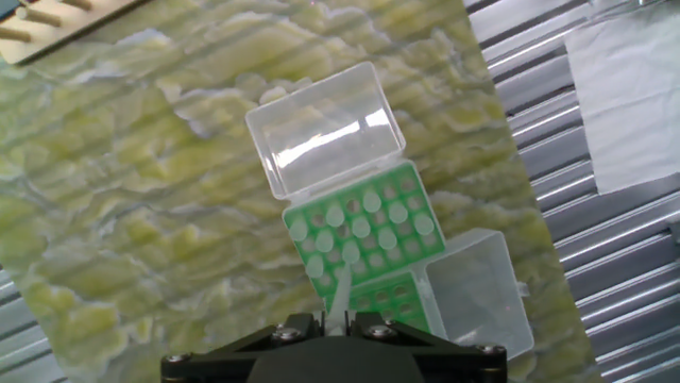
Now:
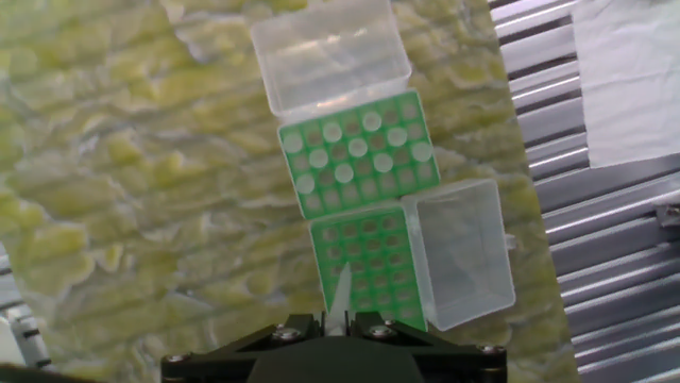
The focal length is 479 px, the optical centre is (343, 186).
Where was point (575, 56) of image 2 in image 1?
[573, 86]
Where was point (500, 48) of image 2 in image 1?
[496, 87]
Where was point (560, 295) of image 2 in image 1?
[580, 319]
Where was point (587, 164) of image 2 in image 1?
[595, 191]
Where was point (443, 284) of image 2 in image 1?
[463, 322]
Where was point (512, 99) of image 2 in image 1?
[513, 136]
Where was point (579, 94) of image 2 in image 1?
[581, 122]
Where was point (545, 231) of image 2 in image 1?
[559, 260]
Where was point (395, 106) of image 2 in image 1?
[393, 181]
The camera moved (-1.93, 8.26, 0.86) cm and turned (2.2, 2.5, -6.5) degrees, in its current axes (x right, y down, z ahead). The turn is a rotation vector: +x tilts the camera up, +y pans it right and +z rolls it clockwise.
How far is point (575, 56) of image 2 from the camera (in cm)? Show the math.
Match in image 1: (573, 86)
Lens distortion: small
With the camera's turn undone = (573, 86) rotated by (-2.2, -2.5, 6.5) degrees = (555, 132)
Shift in y = 132 - 56 = 76 px
Pixels from centre = 132 - 186 = -54 px
Depth = (focal length · move down - pixels from centre · move ahead) / shift = (479 · 8.26 - (-54) · 0.86) / 76 = (3956.54 - (-46.44)) / 76 = 4002.98 / 76 = 52.7 cm
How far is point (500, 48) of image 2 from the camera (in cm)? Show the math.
Match in image 1: (496, 87)
Lens distortion: small
With the camera's turn undone = (496, 87) rotated by (-2.2, -2.5, 6.5) degrees = (481, 124)
Shift in y = 124 - 48 = 76 px
Pixels from centre = 124 - 186 = -62 px
Depth = (focal length · move down - pixels from centre · move ahead) / shift = (479 · 8.26 - (-62) · 0.86) / 76 = (3956.54 - (-53.32)) / 76 = 4009.86 / 76 = 52.8 cm
